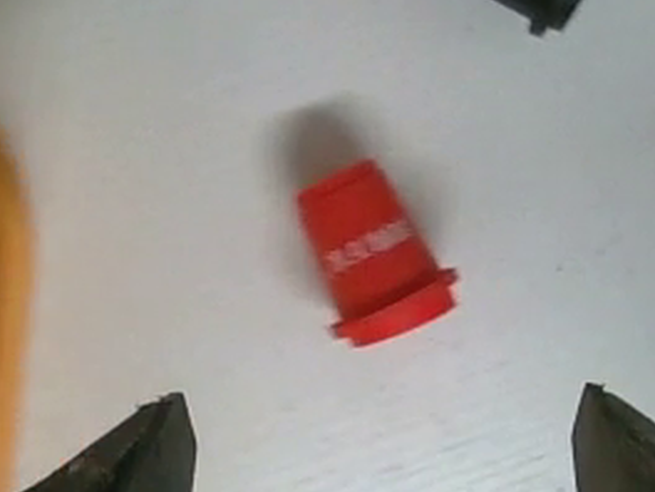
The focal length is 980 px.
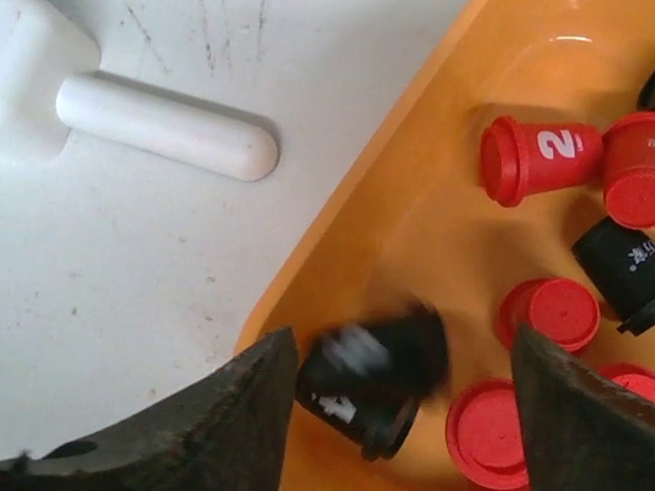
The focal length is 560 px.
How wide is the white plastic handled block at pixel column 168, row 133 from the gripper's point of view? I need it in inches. 1.0 in
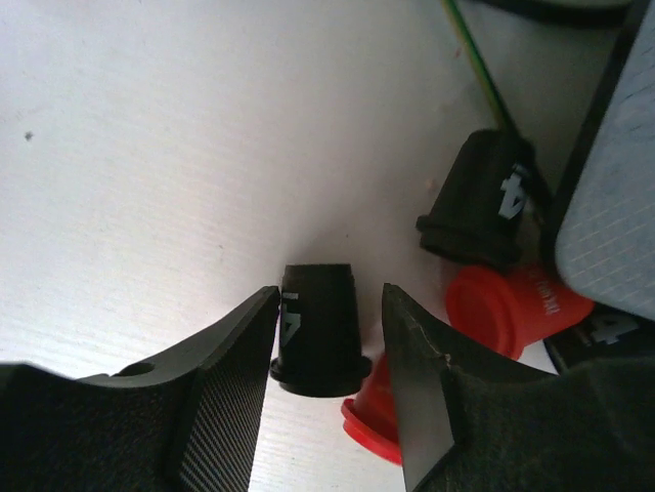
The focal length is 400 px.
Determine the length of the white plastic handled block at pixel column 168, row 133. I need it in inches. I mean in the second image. 4.1 in
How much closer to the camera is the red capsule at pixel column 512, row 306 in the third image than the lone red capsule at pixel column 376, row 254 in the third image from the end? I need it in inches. 4.3 in
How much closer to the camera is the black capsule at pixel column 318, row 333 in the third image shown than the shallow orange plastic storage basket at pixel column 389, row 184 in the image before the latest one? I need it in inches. 3.1 in
